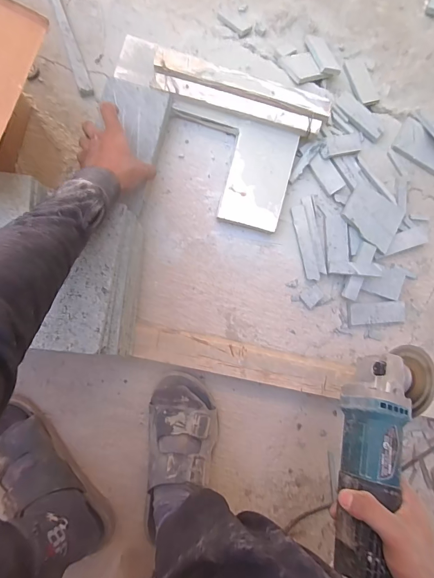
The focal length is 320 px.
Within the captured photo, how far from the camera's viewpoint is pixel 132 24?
558mm

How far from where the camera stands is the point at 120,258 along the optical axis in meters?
0.43

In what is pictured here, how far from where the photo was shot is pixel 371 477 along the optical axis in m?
0.34

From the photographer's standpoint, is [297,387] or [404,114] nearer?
[297,387]

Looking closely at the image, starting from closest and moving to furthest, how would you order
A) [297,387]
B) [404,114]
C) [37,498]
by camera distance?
[37,498] → [297,387] → [404,114]

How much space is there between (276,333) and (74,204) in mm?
374

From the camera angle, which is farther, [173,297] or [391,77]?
[391,77]

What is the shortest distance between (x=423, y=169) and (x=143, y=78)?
522 millimetres

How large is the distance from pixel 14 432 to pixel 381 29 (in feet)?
3.19

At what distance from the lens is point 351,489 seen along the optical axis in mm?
352

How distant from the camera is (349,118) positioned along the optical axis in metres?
0.58

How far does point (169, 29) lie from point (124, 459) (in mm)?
734

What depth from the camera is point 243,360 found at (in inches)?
20.13

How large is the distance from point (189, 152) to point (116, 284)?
276 mm

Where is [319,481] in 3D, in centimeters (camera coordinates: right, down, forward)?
(17.4, 32.7, 55.1)

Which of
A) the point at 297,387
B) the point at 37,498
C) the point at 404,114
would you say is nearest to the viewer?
the point at 37,498

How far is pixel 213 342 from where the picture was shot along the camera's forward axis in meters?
0.51

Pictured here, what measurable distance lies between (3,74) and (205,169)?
11.79 inches

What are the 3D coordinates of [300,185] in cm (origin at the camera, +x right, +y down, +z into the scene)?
(14.7, -18.2, 56.6)

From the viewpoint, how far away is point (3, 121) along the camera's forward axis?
0.33m

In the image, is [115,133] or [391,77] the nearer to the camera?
[115,133]

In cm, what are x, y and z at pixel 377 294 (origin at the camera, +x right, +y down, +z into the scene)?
(28.3, 1.0, 56.8)

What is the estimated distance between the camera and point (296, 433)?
1.813 feet
